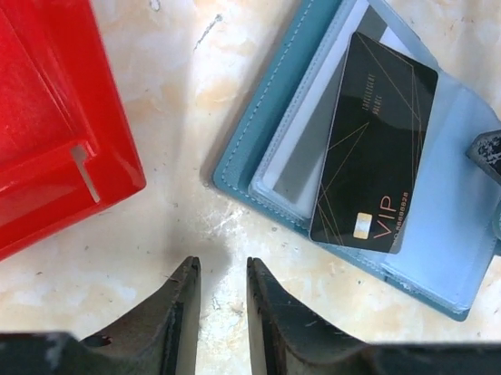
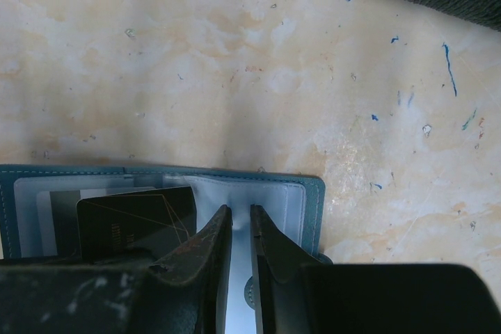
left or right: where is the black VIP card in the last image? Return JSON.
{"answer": "left"}

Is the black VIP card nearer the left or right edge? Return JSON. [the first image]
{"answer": "right"}

